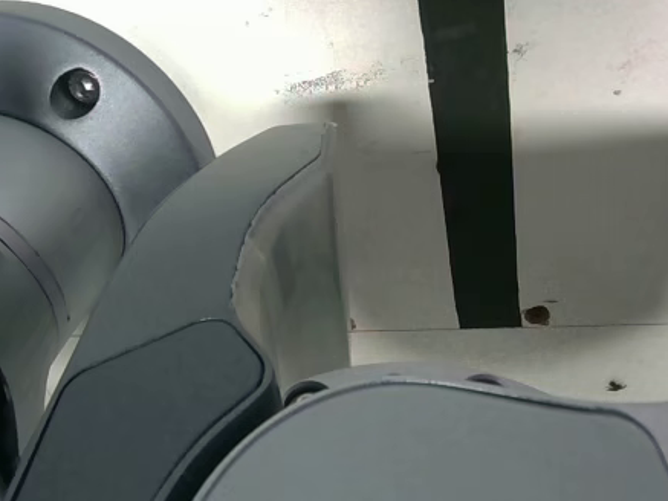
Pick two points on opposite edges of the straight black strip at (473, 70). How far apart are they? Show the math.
Real size ≈ 1.9 cm
Edge pixels: (428, 73), (506, 68)
Apparent size = sqrt((506 - 428)^2 + (73 - 68)^2) = 78 px
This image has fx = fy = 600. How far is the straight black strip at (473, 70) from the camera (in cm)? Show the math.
Depth = focal length * real size / apparent size = 600 * 1.9 / 78 = 14.6 cm
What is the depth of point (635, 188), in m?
0.163
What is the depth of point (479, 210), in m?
0.174
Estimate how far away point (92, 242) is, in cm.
15.3
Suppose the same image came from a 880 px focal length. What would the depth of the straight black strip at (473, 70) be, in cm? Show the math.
Depth = focal length * real size / apparent size = 880 * 1.9 / 78 = 21.4 cm
